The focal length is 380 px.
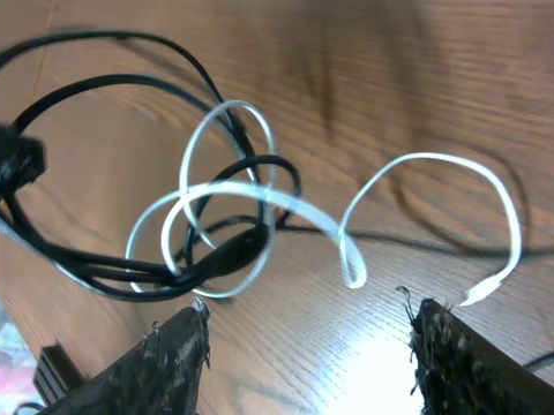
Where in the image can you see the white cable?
(301,208)

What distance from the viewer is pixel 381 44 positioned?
0.30m

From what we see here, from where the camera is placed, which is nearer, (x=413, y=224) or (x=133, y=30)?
(x=413, y=224)

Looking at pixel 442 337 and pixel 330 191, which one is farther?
pixel 330 191

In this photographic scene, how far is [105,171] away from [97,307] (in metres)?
0.20

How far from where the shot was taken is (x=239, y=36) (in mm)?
411

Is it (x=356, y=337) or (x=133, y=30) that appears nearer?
(x=356, y=337)

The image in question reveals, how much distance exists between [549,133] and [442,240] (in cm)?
9.5

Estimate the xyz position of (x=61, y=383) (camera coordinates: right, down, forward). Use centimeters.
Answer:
(-30.1, 24.7, 53.9)

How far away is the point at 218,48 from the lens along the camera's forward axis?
1.416ft

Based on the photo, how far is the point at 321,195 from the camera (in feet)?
1.07

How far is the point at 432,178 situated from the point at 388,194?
0.115 feet

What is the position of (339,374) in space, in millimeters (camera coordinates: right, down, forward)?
(51, 134, 298)

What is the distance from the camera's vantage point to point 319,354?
1.023ft

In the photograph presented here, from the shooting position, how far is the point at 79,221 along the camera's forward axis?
0.60 metres

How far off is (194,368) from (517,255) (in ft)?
0.72

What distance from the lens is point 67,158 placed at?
0.65 metres

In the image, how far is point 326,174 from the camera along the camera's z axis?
1.066 ft
